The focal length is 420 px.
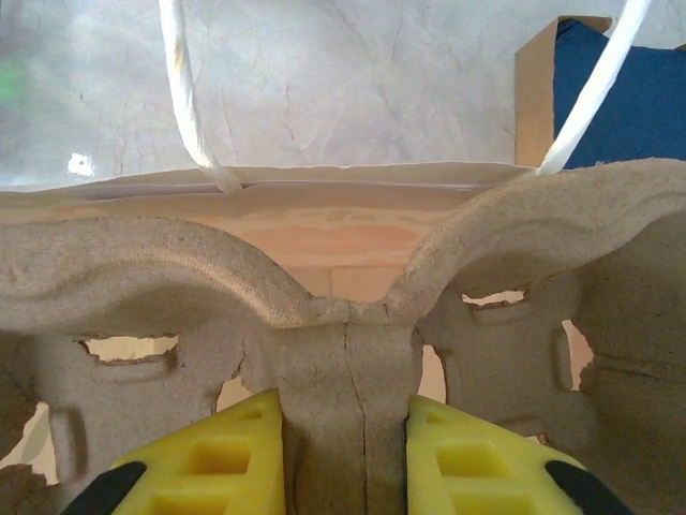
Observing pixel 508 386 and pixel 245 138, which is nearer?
pixel 508 386

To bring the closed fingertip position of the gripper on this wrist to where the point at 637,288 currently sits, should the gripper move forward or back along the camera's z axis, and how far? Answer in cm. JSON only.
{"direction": "forward", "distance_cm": 2.4}

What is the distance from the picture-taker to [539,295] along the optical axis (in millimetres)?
125

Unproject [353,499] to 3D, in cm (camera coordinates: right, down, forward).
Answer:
(0.3, 4.4, 7.6)

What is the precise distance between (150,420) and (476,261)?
8.8cm

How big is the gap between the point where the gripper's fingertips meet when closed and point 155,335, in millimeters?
49

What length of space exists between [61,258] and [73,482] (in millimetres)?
69

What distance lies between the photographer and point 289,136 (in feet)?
1.147

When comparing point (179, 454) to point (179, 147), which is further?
point (179, 147)

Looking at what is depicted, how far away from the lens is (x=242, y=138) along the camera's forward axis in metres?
0.341

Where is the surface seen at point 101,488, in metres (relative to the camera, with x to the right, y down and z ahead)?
(-0.033, 0.032, 0.058)

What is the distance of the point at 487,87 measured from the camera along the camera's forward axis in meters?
0.390

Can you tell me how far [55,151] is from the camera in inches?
12.27

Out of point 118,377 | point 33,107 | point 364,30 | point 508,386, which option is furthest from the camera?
point 364,30

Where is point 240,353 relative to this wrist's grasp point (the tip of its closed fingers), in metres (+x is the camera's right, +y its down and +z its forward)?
(-0.026, -0.012, 0.012)

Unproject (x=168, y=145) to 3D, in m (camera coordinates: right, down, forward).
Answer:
(-0.133, -0.089, 0.329)

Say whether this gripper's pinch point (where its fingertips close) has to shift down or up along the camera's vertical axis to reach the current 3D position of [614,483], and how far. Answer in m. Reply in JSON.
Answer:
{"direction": "down", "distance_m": 0.030}

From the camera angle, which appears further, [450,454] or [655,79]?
[655,79]

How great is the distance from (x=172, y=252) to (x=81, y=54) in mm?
338

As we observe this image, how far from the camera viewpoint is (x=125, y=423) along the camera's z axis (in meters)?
0.104

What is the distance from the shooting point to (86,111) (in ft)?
1.042

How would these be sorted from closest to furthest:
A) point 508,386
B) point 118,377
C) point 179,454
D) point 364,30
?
point 179,454 < point 118,377 < point 508,386 < point 364,30

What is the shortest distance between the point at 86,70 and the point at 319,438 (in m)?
0.355

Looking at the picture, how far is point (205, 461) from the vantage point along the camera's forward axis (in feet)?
0.234

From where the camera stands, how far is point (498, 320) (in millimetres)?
122

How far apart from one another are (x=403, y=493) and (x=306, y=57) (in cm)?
35.4

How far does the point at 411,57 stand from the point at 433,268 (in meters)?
0.352
